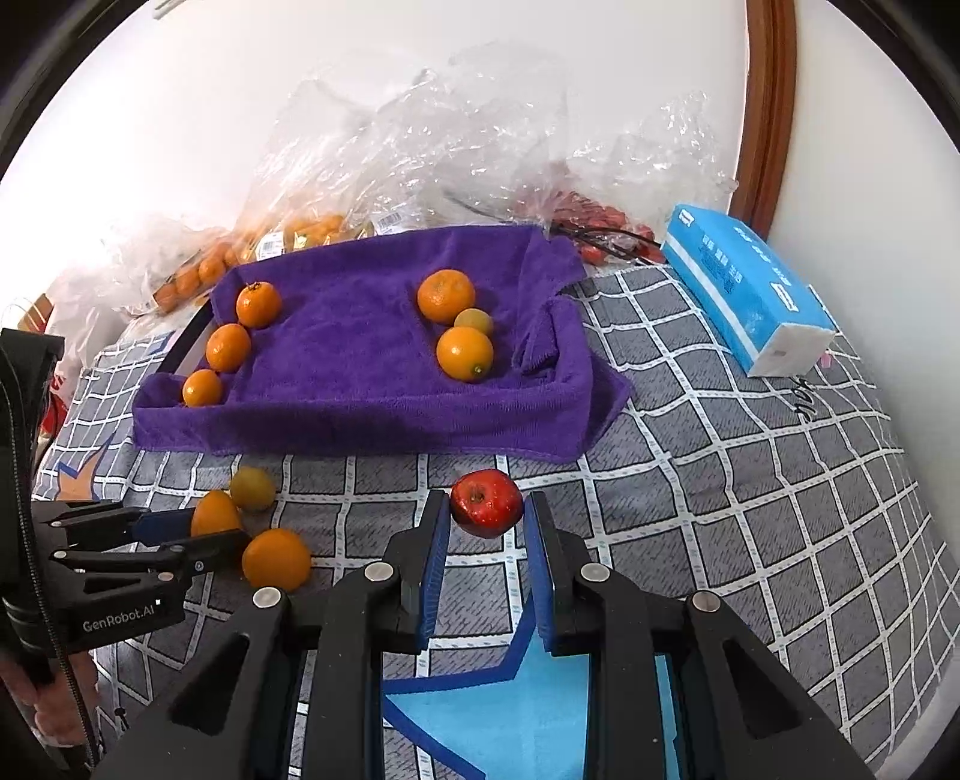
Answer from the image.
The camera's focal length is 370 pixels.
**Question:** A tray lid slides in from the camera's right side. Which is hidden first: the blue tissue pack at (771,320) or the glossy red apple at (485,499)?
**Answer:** The blue tissue pack.

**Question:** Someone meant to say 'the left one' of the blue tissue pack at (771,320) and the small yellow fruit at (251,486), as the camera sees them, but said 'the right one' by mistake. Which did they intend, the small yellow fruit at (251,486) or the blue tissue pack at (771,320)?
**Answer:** The small yellow fruit.

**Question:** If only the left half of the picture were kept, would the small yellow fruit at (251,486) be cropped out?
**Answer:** No.

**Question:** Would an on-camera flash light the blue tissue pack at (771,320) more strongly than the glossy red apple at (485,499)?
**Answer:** No.

